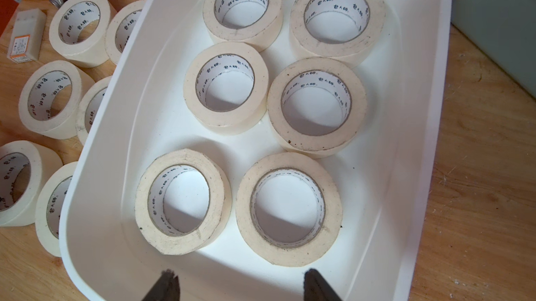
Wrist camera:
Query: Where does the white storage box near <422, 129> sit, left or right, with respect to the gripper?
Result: right
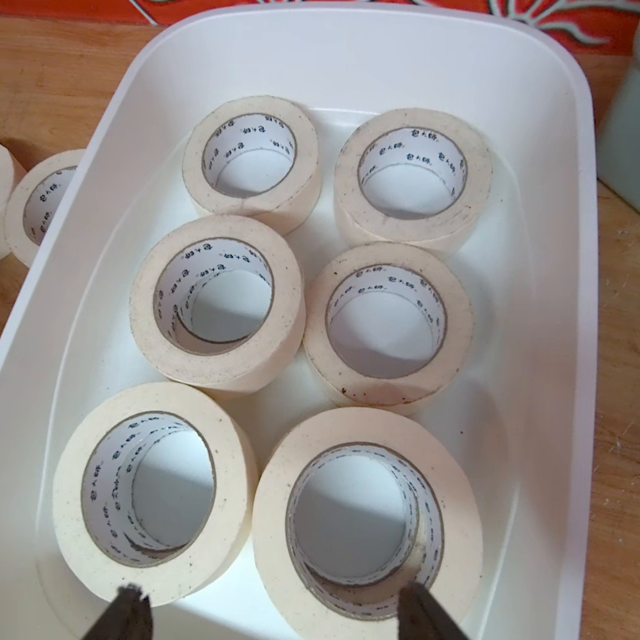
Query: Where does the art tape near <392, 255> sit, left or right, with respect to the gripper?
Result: right
